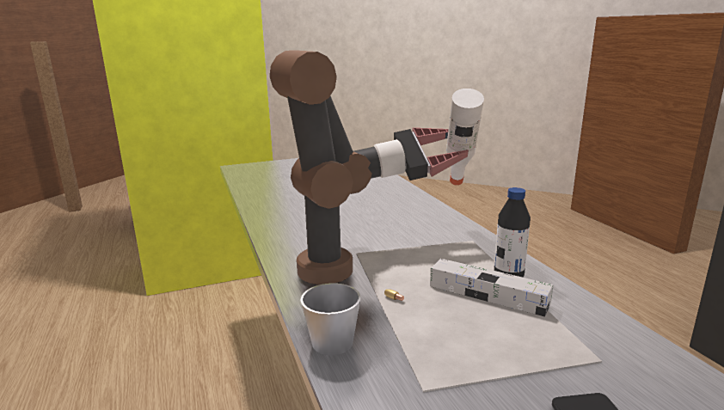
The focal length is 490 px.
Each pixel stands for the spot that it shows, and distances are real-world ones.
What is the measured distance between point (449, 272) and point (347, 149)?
11.62 inches

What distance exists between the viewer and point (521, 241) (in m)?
0.88

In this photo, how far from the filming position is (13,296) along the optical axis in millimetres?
2122

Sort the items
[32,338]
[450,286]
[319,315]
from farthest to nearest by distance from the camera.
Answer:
[32,338], [450,286], [319,315]

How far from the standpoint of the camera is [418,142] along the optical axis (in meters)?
1.02

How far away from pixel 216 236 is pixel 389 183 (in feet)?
3.24

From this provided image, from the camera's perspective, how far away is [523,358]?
2.253 ft

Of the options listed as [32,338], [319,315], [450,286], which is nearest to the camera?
[319,315]

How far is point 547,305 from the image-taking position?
0.79 meters

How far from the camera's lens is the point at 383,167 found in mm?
977

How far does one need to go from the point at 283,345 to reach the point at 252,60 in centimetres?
110.9

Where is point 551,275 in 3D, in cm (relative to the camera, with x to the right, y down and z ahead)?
(35.4, 13.2, 92.2)

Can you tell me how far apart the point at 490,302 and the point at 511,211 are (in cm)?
16.5

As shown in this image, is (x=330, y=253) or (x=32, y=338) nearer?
(x=330, y=253)

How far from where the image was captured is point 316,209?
87.1cm

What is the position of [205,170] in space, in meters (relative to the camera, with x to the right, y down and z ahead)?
(-0.643, -0.142, 2.034)

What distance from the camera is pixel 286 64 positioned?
0.77 metres

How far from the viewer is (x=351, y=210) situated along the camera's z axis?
1.27 metres

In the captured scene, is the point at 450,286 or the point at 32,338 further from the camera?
the point at 32,338

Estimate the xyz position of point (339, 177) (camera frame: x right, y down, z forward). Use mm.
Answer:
(-39, -47, 851)

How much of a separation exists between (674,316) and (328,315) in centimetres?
177.7

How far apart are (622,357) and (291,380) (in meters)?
1.13
